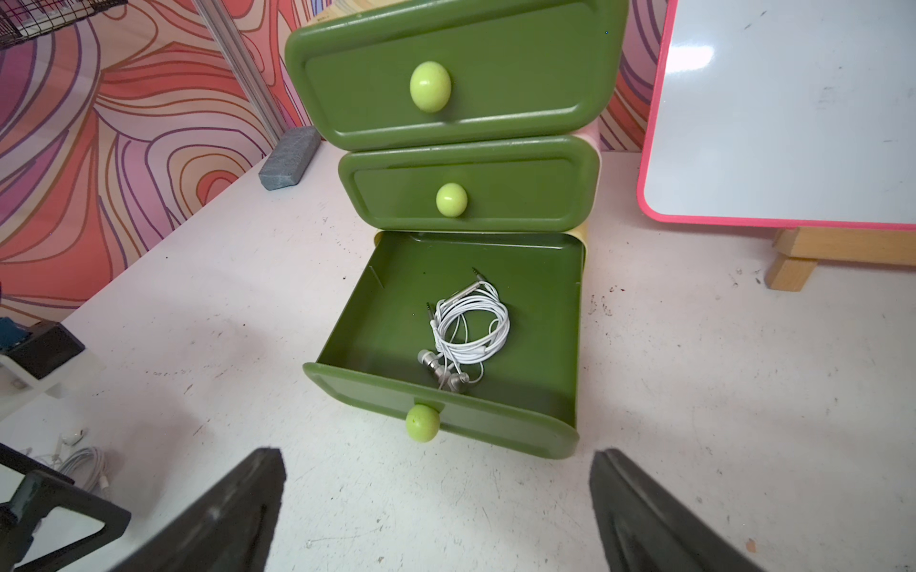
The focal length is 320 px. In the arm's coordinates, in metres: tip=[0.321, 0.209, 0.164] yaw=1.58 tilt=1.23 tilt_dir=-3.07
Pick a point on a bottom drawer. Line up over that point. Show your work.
Bottom drawer: at (516, 412)
Spot straight below the gripper: (490, 546)
Offset right in the image ~ 0.027 m
Offset up in the image ~ 0.055 m
Image right, in the arm's axes = (cos(yaw), sin(yaw)) = (cos(1.58), sin(1.58)) = (-0.009, 1.000)
Image up, in the arm's axes = (-sin(yaw), cos(yaw)) = (-1.000, -0.009)
Move = offset right * image right + offset up * image up = 0.027 * (-0.009, 1.000) + 0.055 * (-1.000, -0.009) = (-0.055, 0.027) m
Goal = tip + move = (0.321, 0.209) + (-0.055, 0.027) = (0.266, 0.236) m
Distance to move = sqrt((-0.055)**2 + 0.027**2) = 0.061 m
Lined up already (within 0.02 m)? 0.061 >= 0.02, so no
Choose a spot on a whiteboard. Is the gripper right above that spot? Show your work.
Whiteboard: at (780, 134)
Spot straight below the gripper: (490, 546)
Offset right in the image ~ 0.237 m
Offset up in the image ~ 0.201 m
Image right, in the arm's axes = (cos(yaw), sin(yaw)) = (cos(1.58), sin(1.58)) = (-0.009, 1.000)
Image up, in the arm's axes = (-sin(yaw), cos(yaw)) = (-1.000, -0.009)
Move = offset right * image right + offset up * image up = 0.237 * (-0.009, 1.000) + 0.201 * (-1.000, -0.009) = (-0.203, 0.235) m
Goal = tip + move = (0.321, 0.209) + (-0.203, 0.235) = (0.118, 0.444) m
Distance to move = sqrt((-0.203)**2 + 0.235**2) = 0.311 m
Lined up (within 0.02 m)? 0.311 >= 0.02, so no
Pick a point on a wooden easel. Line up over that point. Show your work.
Wooden easel: at (806, 245)
Spot straight below the gripper: (490, 546)
Offset right in the image ~ 0.255 m
Offset up in the image ~ 0.157 m
Image right, in the arm's axes = (cos(yaw), sin(yaw)) = (cos(1.58), sin(1.58)) = (-0.009, 1.000)
Image up, in the arm's axes = (-sin(yaw), cos(yaw)) = (-1.000, -0.009)
Move = offset right * image right + offset up * image up = 0.255 * (-0.009, 1.000) + 0.157 * (-1.000, -0.009) = (-0.159, 0.254) m
Goal = tip + move = (0.321, 0.209) + (-0.159, 0.254) = (0.162, 0.463) m
Distance to move = sqrt((-0.159)**2 + 0.254**2) = 0.300 m
Lined up already (within 0.02 m)? 0.300 >= 0.02, so no
